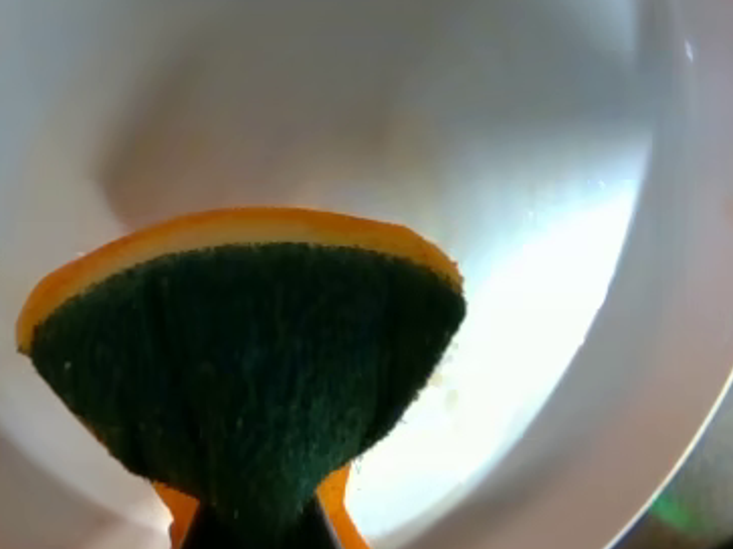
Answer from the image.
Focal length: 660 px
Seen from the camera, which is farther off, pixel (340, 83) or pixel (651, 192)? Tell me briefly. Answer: It would be pixel (651, 192).
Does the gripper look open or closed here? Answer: Closed, pinching the sponge
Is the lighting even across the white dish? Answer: No, there is a bright glare on the right side of the dish while other parts are in shadow.
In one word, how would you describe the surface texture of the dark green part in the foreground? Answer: Rough
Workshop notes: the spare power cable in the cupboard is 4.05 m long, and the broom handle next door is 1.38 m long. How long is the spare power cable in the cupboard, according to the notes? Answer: The spare power cable is 4.05 m long.
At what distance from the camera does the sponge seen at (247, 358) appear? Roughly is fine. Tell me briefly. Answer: The sponge seen at (247, 358) sits about 7 centimetres away.
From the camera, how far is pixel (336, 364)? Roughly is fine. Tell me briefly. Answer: I'd estimate 7 centimetres.
